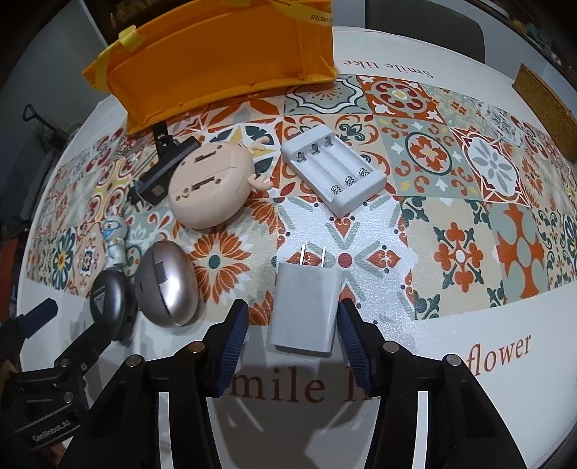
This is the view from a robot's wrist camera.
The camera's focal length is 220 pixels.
[INFO] camera-to-point (431, 368) distance (inches): 2.6
[INFO] depth excess of point (315, 117) over point (450, 279) (inches): 2.6
[INFO] point (318, 225) vs point (405, 344) farther: point (318, 225)
[INFO] point (179, 292) depth estimate (inches): 4.9
[INFO] point (113, 203) range from camera (inches): 7.7
[INFO] dist point (315, 117) to point (450, 279) (inches): 7.4
[INFO] point (179, 292) distance from point (318, 225) (inches): 4.1
